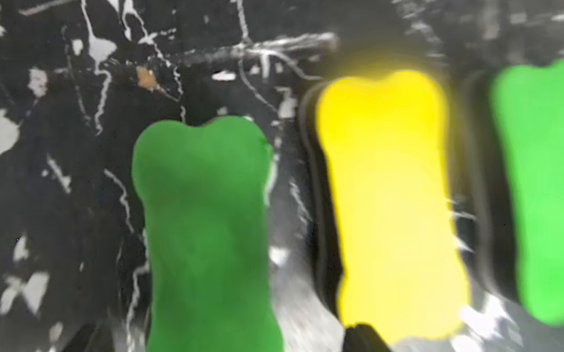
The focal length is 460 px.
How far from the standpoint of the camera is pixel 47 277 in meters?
0.134

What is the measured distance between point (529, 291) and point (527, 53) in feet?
0.241

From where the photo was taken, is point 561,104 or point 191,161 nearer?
point 191,161

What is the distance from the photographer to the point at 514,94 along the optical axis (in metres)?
0.143

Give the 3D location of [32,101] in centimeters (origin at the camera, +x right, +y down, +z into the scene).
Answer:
(-7.5, -2.1, 12.8)

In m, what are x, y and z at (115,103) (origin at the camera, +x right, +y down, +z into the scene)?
(-0.051, -0.021, 0.133)

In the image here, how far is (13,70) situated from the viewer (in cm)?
12.5

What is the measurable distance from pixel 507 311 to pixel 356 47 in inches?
3.84

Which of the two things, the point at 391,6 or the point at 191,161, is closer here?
the point at 191,161

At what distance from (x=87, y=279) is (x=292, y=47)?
0.092 metres

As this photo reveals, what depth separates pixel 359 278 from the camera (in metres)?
0.137

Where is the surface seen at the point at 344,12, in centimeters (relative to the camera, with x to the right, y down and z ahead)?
(2.0, -5.1, 14.7)

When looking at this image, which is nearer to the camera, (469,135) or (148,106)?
(148,106)

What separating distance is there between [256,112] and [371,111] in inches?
1.39

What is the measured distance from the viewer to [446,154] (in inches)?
6.31

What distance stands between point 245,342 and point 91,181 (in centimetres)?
6.1

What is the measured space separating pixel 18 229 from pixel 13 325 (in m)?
0.026

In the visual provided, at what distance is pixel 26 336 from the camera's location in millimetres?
135

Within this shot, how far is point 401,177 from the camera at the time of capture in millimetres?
137

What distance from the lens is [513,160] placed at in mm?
144

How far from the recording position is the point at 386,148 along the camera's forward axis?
13.5 centimetres
